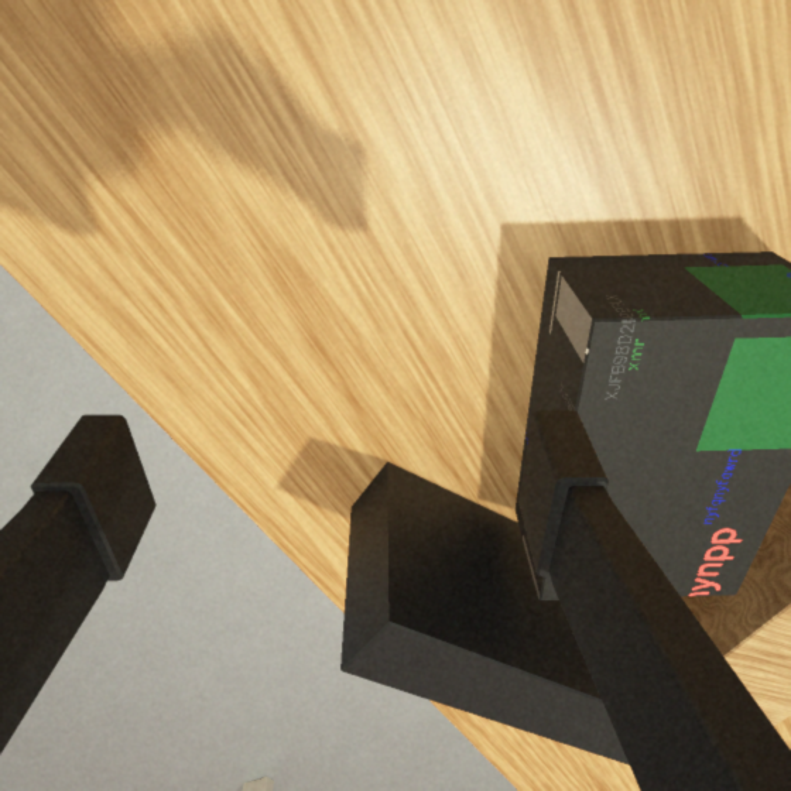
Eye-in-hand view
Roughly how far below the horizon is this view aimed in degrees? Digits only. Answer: 57
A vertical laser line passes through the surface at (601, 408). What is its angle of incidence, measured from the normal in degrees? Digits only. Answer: 0
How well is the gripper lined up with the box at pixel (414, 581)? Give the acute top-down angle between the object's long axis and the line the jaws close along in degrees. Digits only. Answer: 32
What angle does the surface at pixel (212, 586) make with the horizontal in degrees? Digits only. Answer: 0
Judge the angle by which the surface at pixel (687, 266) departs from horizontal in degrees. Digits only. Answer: 90
